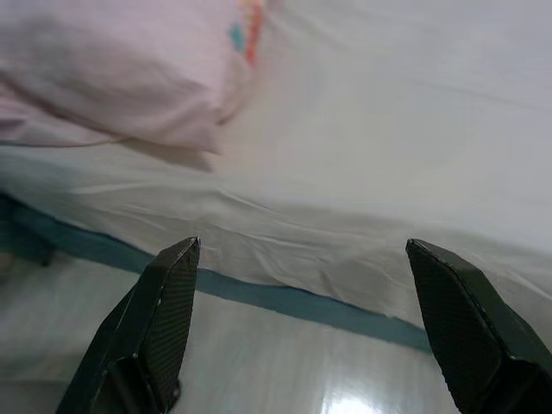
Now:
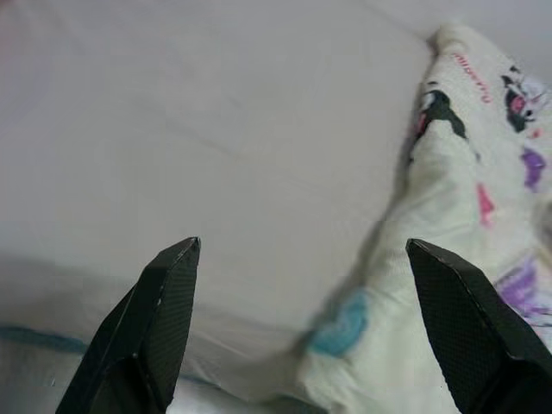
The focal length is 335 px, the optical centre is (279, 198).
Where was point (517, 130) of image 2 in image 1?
out of view
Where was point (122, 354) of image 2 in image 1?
on the gripper
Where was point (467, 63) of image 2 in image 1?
out of view
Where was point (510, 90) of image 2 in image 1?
out of view
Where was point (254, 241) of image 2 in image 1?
out of view
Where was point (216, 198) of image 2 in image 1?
[518, 162]
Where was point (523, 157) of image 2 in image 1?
out of view
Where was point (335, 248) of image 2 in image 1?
out of view
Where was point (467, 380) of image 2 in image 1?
on the gripper
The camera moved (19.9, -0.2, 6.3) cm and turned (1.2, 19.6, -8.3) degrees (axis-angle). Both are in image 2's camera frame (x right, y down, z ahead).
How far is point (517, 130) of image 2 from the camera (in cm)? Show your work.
Same point in image 1: out of view, so can't triangulate
Depth ≈ 74.0 cm
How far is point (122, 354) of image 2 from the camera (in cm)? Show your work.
Same point in image 1: it moves with the camera, so can't triangulate
Depth ≈ 6.3 cm
